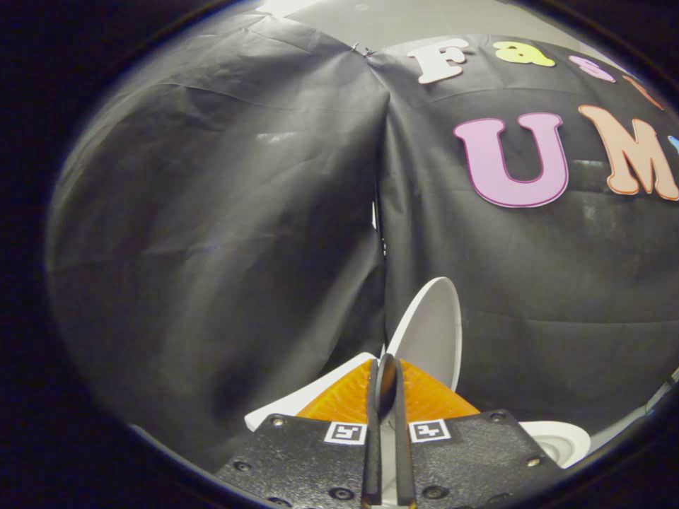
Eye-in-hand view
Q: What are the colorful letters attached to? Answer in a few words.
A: The black sheet
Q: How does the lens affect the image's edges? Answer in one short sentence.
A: The wide-angle lens leaves a dark, rounded border around the view.
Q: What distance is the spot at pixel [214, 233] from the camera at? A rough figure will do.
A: 14 inches
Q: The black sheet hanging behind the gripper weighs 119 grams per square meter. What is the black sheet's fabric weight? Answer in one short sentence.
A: The black sheet weighs 119 grams per square meter.
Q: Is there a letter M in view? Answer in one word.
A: Yes
